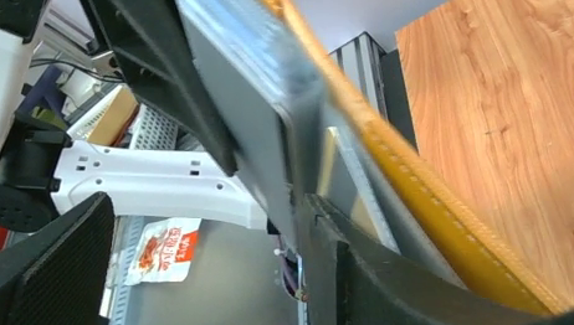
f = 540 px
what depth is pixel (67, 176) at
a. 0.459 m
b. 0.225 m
a
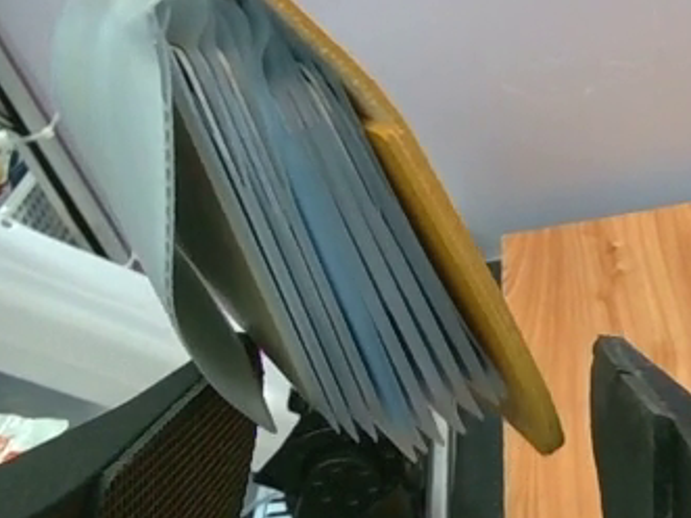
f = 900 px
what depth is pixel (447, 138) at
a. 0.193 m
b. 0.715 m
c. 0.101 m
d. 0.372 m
b
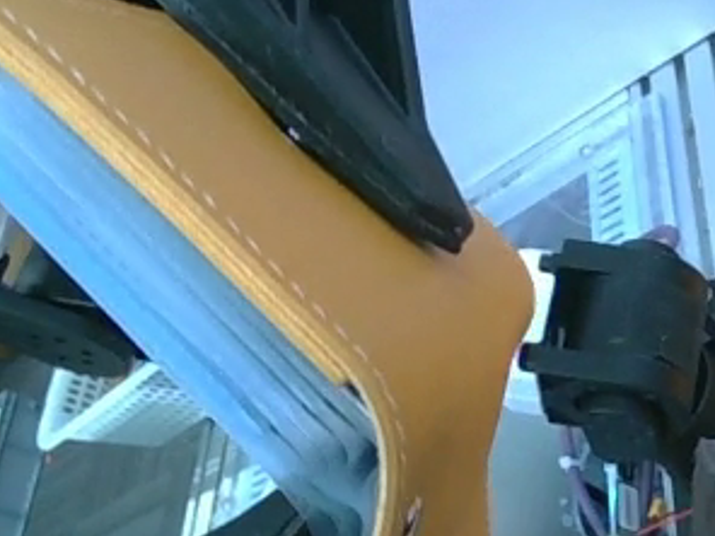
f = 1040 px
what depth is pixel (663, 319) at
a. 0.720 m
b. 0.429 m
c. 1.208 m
b
